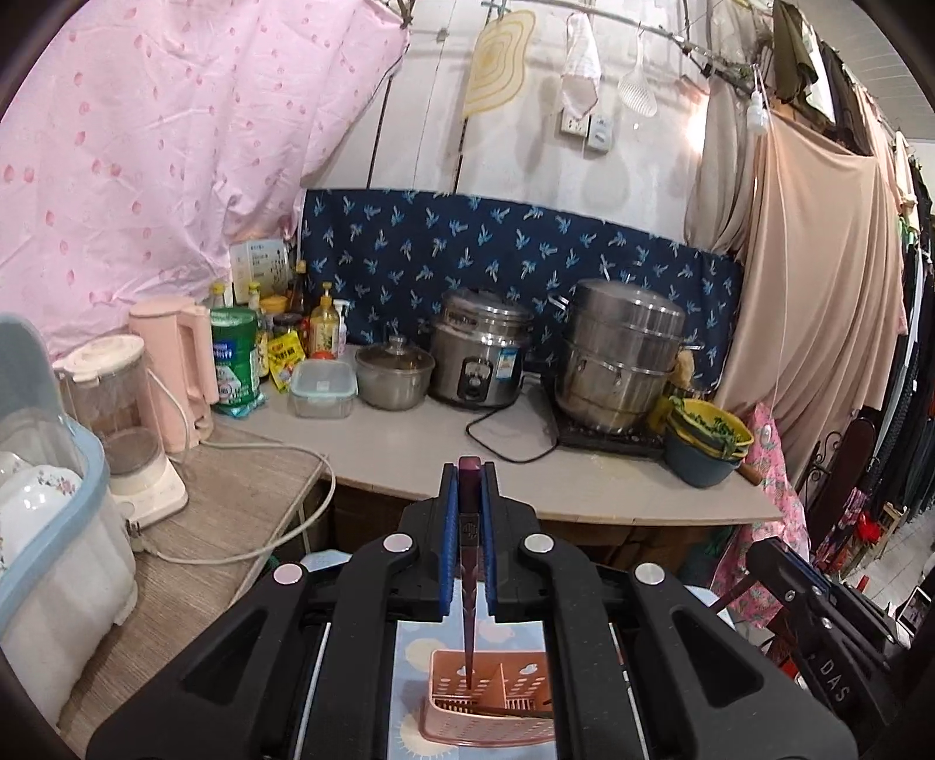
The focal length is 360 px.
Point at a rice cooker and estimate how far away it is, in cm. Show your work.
Pixel: (482, 331)
Opposite edges: (431, 339), (523, 359)
Apparent size = √((523 - 431)² + (359 - 339)²) = 94 px
Actual size ≈ 22.5 cm
Depth = focal length × actual size / apparent size = 360 × 22.5 / 94 = 86.2 cm
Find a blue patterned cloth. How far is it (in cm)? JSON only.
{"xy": [391, 252], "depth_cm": 102.2}
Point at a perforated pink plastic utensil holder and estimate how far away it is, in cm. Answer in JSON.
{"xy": [520, 684], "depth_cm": 26.0}
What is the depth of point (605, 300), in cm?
70.6
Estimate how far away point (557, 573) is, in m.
0.068
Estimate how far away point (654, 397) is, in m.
0.770
